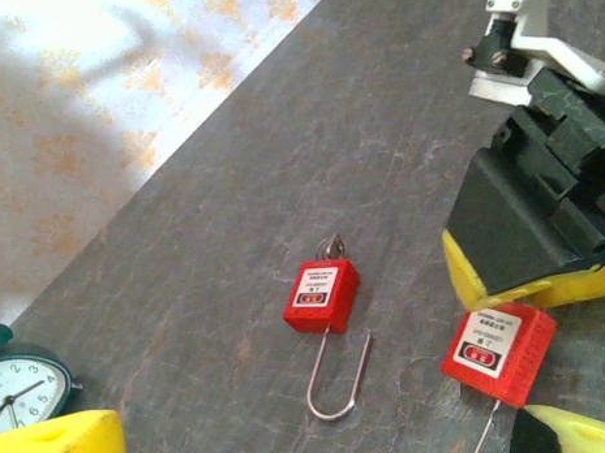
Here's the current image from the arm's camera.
pixel 189,132-pixel 519,182 closer to camera = Pixel 519,182
distance camera to pixel 42,288 = 0.599 m
pixel 380,396 to pixel 80,279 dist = 0.410 m
pixel 249,177 depth estimate = 0.517 m
measured distance pixel 249,177 to pixel 42,288 = 0.293 m
depth at pixel 25,275 = 0.586 m
